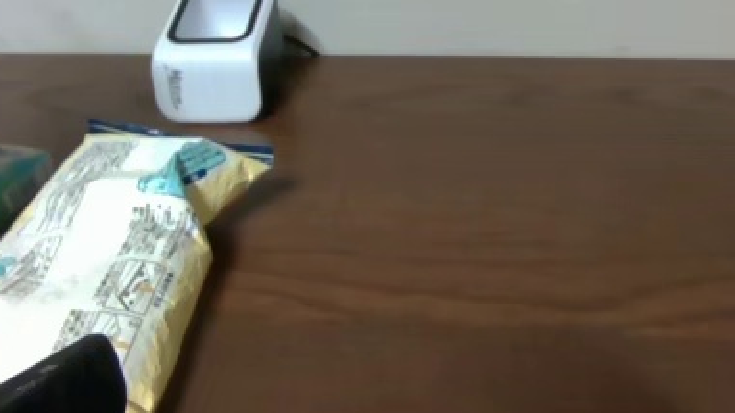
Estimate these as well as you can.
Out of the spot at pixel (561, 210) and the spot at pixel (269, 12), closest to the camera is the spot at pixel (561, 210).
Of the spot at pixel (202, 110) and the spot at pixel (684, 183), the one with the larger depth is the spot at pixel (202, 110).
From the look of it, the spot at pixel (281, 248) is 382 millimetres from the camera.
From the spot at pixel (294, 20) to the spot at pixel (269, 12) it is 96 millimetres.
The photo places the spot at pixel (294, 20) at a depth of 604 millimetres.
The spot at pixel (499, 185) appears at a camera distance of 415 millimetres.
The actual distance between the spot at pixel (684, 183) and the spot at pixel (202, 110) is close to 366 millimetres.
